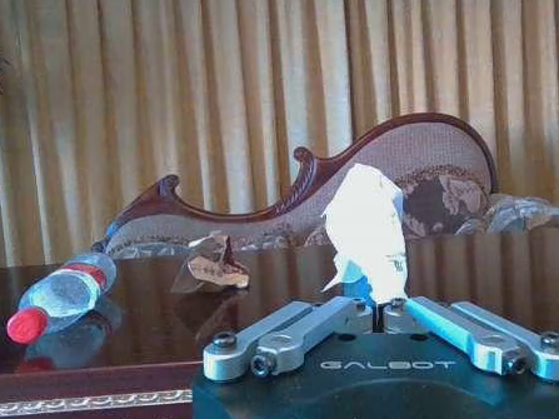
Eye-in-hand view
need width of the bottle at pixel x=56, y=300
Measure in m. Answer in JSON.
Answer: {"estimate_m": 0.060}
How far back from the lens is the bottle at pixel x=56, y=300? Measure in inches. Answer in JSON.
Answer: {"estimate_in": 21.1}
